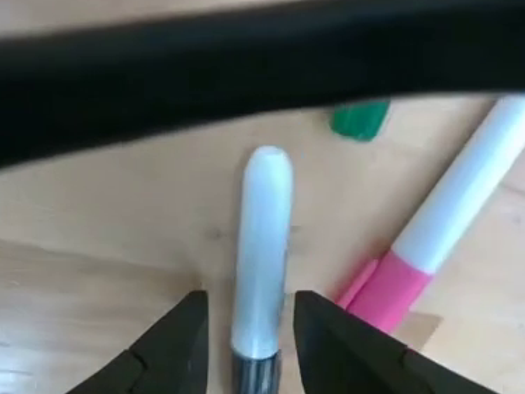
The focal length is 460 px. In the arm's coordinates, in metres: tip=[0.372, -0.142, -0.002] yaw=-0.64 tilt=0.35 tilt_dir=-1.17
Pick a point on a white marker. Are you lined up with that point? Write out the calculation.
White marker: at (259, 282)
Where the gripper would land: (256, 315)
Offset right in the image ~ 0.001 m
Offset up in the image ~ 0.009 m
Image right, in the arm's axes = (cos(yaw), sin(yaw)) = (cos(-0.64), sin(-0.64)) = (0.802, -0.597)
Image up, in the arm's axes = (-sin(yaw), cos(yaw)) = (0.597, 0.802)
Move = offset right * image right + offset up * image up = 0.001 * (0.802, -0.597) + 0.009 * (0.597, 0.802) = (0.006, 0.007) m
Target = tip + move = (0.372, -0.142) + (0.006, 0.007) = (0.378, -0.135) m
Length of the move = sqrt(0.006**2 + 0.007**2) = 0.009 m
Lined up (within 0.02 m)? 0.009 < 0.02, so yes
